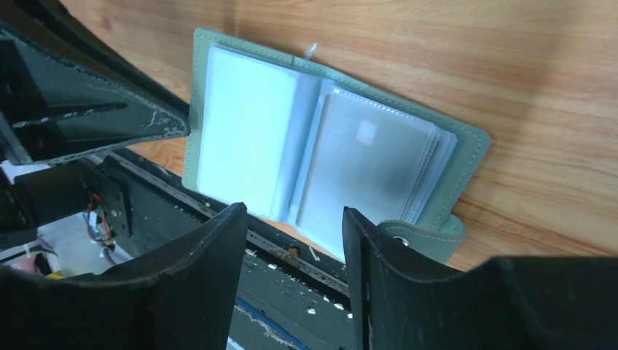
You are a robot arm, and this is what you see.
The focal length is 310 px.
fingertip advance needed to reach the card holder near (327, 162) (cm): 3
